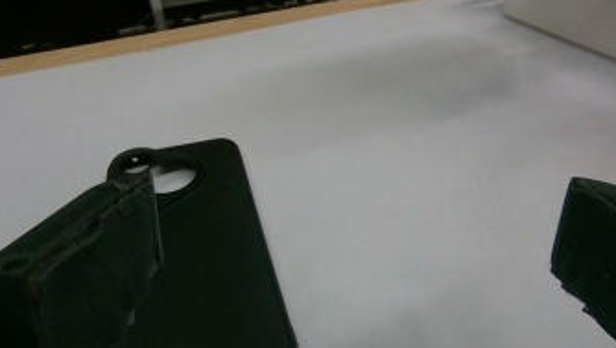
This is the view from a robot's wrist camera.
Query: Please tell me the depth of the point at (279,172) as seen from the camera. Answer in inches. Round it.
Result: Roughly 10 in.
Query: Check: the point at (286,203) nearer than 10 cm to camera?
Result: No.
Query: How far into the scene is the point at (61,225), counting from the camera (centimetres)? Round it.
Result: Roughly 7 cm.
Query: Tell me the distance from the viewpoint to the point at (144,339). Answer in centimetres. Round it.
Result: Roughly 15 cm.
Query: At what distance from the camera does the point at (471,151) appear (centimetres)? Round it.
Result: Roughly 26 cm.
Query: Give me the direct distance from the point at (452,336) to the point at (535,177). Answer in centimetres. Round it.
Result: Roughly 13 cm.
